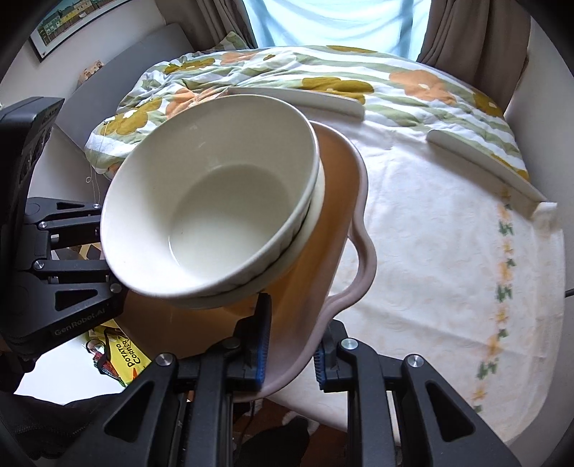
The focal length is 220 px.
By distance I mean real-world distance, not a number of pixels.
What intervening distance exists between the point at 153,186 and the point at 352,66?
3.204 feet

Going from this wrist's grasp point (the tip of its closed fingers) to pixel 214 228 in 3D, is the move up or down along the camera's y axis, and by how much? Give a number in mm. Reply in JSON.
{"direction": "up", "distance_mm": 46}

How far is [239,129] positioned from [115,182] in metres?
0.080

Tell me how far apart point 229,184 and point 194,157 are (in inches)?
1.24

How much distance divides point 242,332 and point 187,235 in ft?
0.235

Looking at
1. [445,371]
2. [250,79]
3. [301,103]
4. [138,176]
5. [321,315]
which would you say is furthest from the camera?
[250,79]

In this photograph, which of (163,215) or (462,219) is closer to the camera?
(163,215)

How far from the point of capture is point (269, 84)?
0.682 metres

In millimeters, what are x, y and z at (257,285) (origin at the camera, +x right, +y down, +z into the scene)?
(-11, 15, 82)

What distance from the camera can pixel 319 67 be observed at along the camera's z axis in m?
0.703

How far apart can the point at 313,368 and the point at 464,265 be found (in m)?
0.204

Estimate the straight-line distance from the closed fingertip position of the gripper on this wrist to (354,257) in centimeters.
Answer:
11.6

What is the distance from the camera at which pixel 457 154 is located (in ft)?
0.782

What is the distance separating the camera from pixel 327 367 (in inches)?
2.73

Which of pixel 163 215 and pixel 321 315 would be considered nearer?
pixel 321 315

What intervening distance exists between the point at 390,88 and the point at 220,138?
32.07 inches

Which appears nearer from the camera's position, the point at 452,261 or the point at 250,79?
the point at 452,261

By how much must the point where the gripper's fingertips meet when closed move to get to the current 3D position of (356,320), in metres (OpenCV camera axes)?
(0.065, 0.035, 0.067)

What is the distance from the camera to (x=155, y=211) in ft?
0.390

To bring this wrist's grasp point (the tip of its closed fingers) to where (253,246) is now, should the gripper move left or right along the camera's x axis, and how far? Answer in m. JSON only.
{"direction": "left", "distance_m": 0.019}

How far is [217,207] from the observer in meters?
0.127

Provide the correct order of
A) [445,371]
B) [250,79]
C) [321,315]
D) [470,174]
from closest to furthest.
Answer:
[321,315] < [445,371] < [470,174] < [250,79]

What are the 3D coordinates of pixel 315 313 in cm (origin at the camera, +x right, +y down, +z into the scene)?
(1.1, 2.7, 8.4)

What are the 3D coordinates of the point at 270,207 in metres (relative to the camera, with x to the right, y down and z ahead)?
(-0.009, -0.020, 0.118)

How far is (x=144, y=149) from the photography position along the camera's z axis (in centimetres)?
10.4

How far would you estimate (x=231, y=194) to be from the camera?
0.128m

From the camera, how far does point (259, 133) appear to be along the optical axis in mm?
113
